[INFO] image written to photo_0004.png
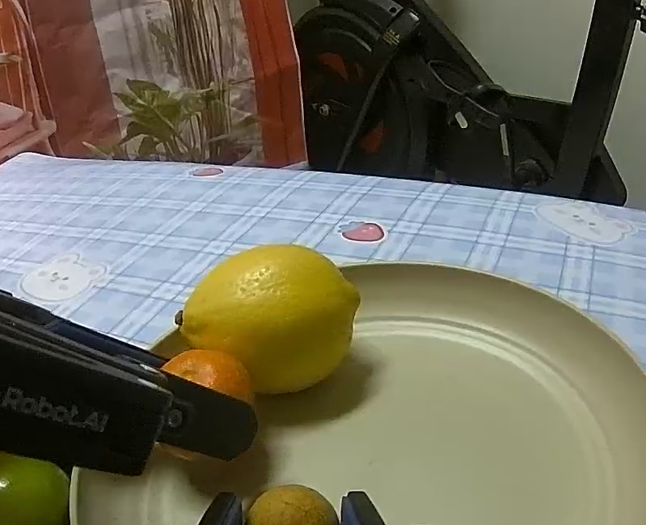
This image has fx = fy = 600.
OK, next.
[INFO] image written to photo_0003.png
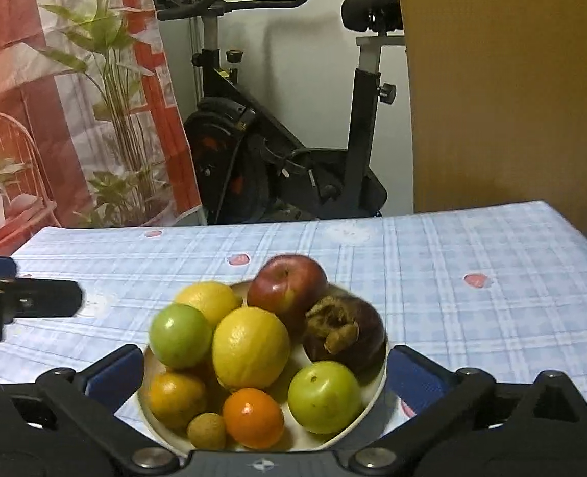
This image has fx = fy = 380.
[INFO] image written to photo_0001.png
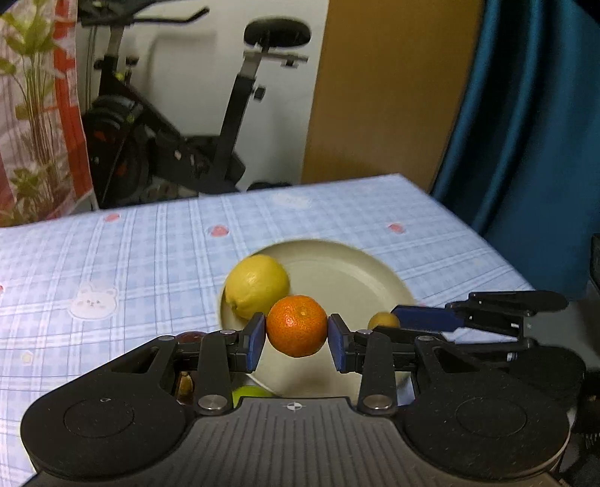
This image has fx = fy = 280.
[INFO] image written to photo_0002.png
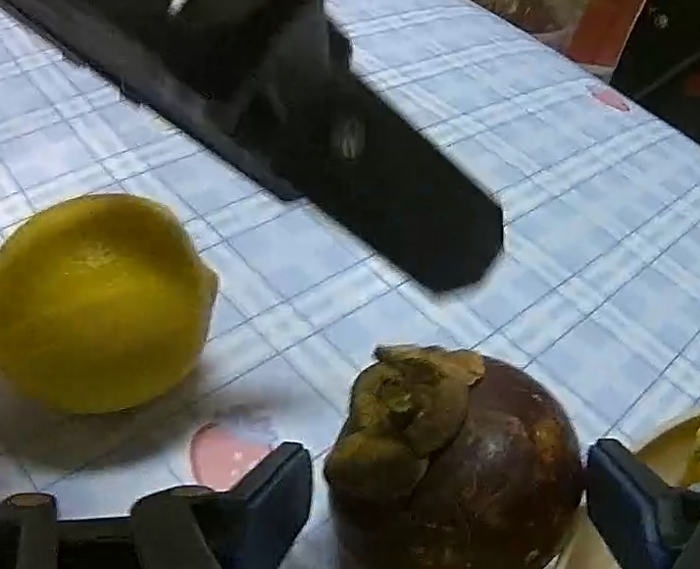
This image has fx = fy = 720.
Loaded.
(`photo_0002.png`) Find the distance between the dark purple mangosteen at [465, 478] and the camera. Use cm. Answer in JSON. {"estimate_cm": 11.1}
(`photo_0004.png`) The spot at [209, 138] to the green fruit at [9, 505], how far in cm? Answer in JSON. {"estimate_cm": 103.6}
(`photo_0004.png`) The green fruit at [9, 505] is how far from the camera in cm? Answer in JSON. {"estimate_cm": 14.8}
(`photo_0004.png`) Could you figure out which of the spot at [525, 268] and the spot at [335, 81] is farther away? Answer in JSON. {"estimate": "spot at [335, 81]"}
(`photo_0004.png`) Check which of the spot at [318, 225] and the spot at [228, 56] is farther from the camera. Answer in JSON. {"estimate": "spot at [228, 56]"}
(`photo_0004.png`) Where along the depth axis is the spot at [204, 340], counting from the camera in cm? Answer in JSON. {"estimate_cm": 20.4}
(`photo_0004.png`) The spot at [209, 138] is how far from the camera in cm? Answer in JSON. {"estimate_cm": 113.0}
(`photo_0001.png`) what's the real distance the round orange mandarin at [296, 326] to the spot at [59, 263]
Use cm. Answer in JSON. {"estimate_cm": 33.7}
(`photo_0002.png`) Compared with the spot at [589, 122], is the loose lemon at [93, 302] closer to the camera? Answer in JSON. {"estimate": true}
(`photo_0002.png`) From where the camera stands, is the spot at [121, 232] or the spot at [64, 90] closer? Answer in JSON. {"estimate": "spot at [121, 232]"}
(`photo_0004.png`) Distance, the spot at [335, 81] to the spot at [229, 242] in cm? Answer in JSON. {"estimate_cm": 97.0}
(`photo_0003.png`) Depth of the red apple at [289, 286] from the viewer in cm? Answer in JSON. {"estimate_cm": 28.6}
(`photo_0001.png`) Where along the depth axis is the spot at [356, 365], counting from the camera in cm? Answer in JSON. {"estimate_cm": 10.2}
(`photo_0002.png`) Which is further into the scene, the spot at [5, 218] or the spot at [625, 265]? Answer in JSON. {"estimate": "spot at [625, 265]"}
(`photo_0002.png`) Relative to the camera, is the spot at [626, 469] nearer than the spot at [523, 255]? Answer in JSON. {"estimate": true}
